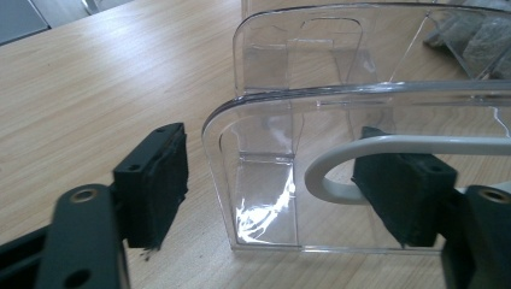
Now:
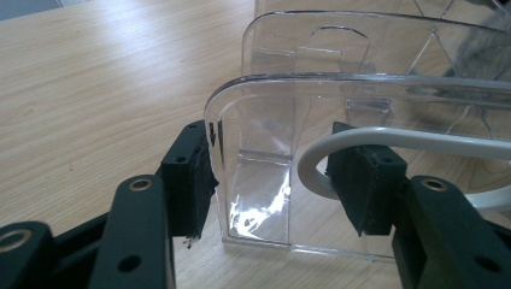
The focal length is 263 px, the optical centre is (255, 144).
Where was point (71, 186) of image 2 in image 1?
hidden
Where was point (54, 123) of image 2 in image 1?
[26, 183]
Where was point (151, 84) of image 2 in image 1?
[134, 124]
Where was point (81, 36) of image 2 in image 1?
[53, 70]
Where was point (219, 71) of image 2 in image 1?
[210, 100]
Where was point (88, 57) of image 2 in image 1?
[62, 95]
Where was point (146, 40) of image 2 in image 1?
[126, 68]
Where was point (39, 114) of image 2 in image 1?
[8, 174]
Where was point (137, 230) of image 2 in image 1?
on the gripper
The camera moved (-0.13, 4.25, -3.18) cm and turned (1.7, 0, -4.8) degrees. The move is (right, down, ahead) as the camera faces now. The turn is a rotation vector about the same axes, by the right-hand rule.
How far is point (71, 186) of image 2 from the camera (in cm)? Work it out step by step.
Match in image 1: hidden, so can't triangulate
Depth by eye ≈ 20.4 cm
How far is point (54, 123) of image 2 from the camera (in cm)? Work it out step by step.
Match in image 1: (26, 183)
Lens distortion: small
Corrected for the turn = (26, 183) rotated by (-1.7, 0, 4.8) degrees = (22, 172)
Shift in y = 172 - 123 = 49 px
Pixels from centre = 172 - 144 = 28 px
Depth = (focal length · move down - pixels from centre · move ahead) / shift = (263 · 4.25 - 28 · (-3.18)) / 49 = (1117.75 - (-89.04)) / 49 = 1206.79 / 49 = 24.6 cm
